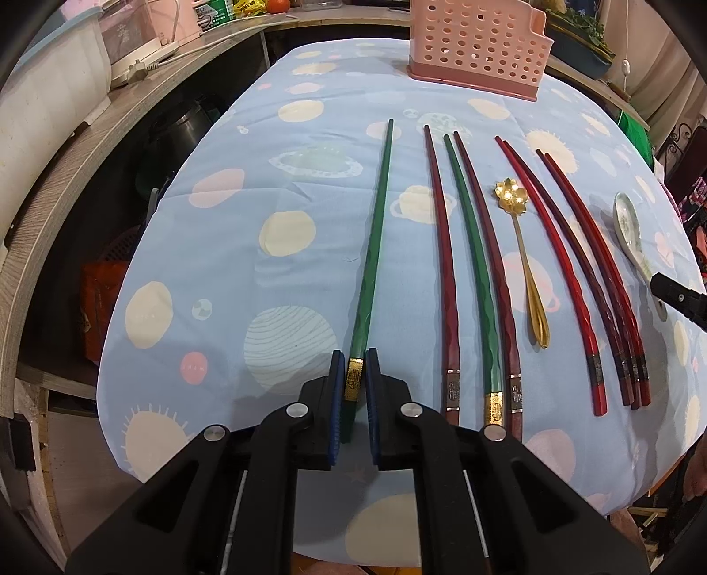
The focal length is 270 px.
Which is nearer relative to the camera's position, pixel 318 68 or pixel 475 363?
pixel 475 363

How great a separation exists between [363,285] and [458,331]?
55mm

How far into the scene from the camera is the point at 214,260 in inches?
6.06

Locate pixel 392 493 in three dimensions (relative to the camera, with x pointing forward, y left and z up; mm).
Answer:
(98, -18, -95)

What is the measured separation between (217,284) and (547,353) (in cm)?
19.4

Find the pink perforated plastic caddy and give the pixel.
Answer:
(477, 44)

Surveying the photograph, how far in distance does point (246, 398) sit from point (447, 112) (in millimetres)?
288

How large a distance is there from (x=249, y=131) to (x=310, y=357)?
0.215 metres

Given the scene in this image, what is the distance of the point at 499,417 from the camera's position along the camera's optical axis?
10.8 cm

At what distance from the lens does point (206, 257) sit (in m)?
0.155

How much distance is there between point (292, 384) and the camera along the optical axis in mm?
122

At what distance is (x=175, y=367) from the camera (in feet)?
0.412

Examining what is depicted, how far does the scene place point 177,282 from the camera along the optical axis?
0.487 ft

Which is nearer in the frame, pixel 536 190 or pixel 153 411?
pixel 153 411

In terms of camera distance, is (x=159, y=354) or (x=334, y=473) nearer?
(x=334, y=473)

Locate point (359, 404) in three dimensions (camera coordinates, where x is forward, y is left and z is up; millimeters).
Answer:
(118, -2, -55)

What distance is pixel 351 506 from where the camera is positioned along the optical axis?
9.6cm

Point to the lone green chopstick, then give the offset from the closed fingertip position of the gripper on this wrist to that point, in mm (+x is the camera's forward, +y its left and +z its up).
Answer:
(376,247), offset (21, -13, 57)

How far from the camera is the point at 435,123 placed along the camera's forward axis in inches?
8.14
